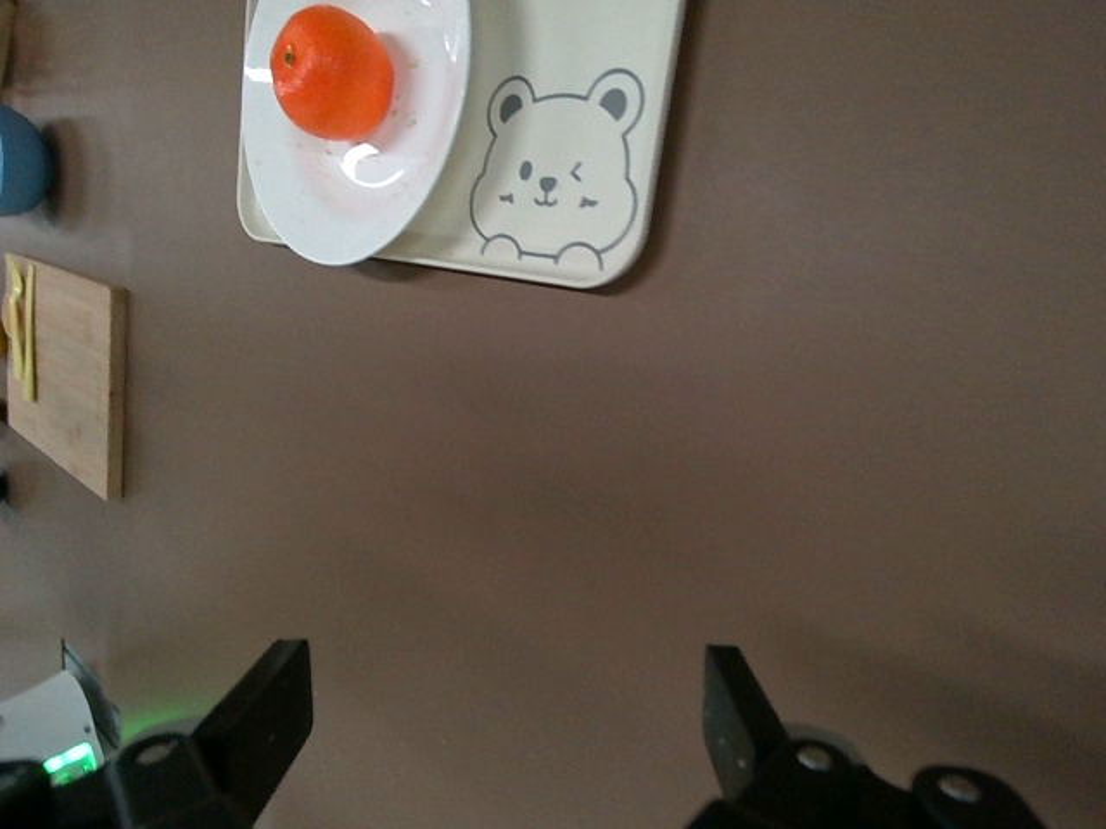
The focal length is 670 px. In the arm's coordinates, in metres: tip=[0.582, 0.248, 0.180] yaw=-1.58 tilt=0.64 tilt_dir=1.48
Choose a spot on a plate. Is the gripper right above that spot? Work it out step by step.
Plate: pixel (336, 199)
Going straight down, the gripper lands at: (771, 518)
Gap right in the picture ~ -0.302 m
Gap up in the picture ~ 0.194 m
Picture right, in the arm's axes = (cos(yaw), sin(yaw)) = (cos(-1.58), sin(-1.58)) = (-0.009, -1.000)
Picture up, in the arm's axes = (-sin(yaw), cos(yaw)) = (1.000, -0.009)
Move = gap right * picture right + gap up * picture up = -0.302 * (-0.009, -1.000) + 0.194 * (1.000, -0.009) = (0.197, 0.300) m
New position = tip + move = (0.582, 0.248) + (0.197, 0.300) = (0.779, 0.548) m
Distance to move = sqrt(0.197**2 + 0.300**2) = 0.359 m
Lined up (within 0.02 m)? 0.359 >= 0.02, so no
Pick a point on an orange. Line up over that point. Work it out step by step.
Orange: pixel (329, 61)
Going straight down, the gripper lands at: (771, 518)
Gap right in the picture ~ -0.241 m
Gap up in the picture ~ 0.255 m
Picture right, in the arm's axes = (cos(yaw), sin(yaw)) = (cos(-1.58), sin(-1.58)) = (-0.009, -1.000)
Picture up, in the arm's axes = (-sin(yaw), cos(yaw)) = (1.000, -0.009)
Move = gap right * picture right + gap up * picture up = -0.241 * (-0.009, -1.000) + 0.255 * (1.000, -0.009) = (0.257, 0.239) m
New position = tip + move = (0.582, 0.248) + (0.257, 0.239) = (0.839, 0.487) m
Distance to move = sqrt(0.257**2 + 0.239**2) = 0.351 m
Already lined up (within 0.02 m)? 0.351 >= 0.02, so no
